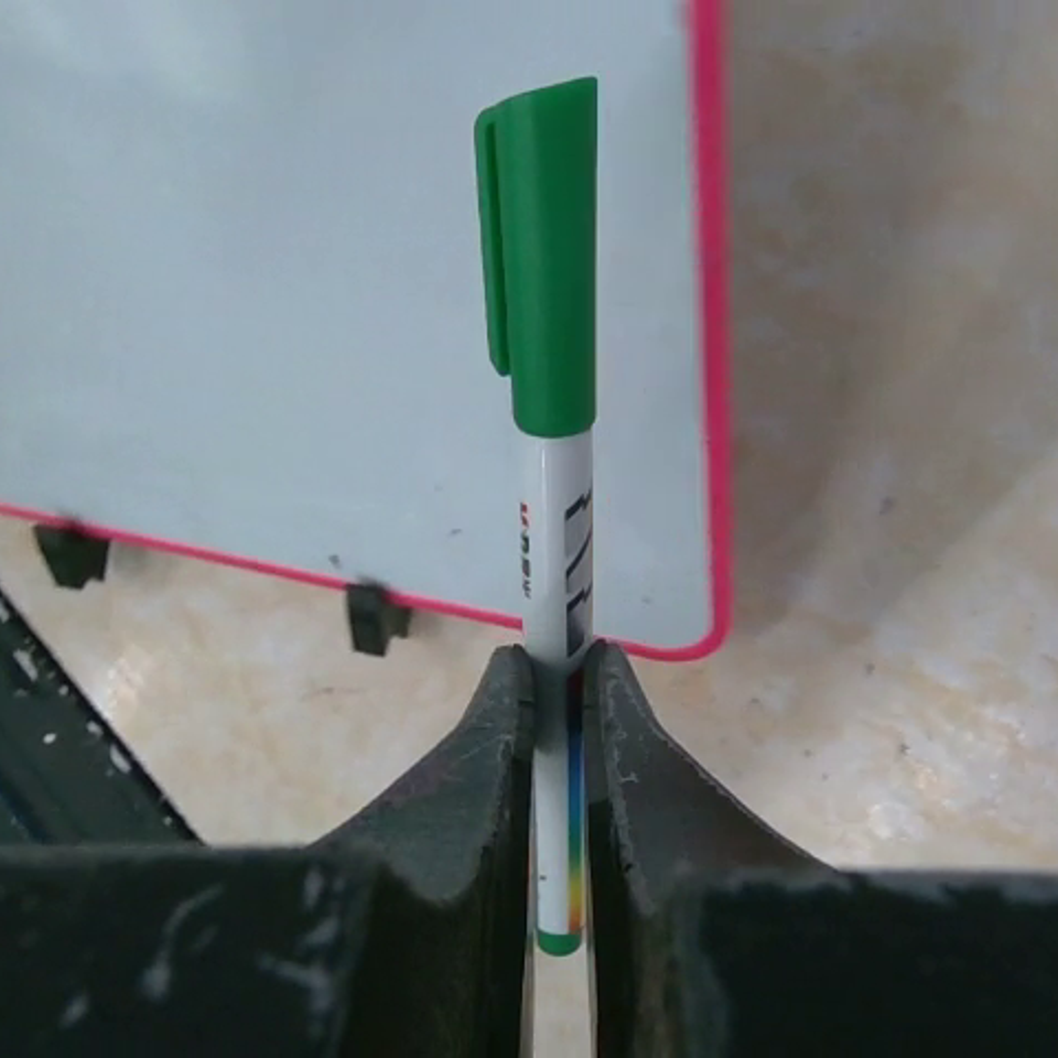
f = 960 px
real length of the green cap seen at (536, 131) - 0.04 m.
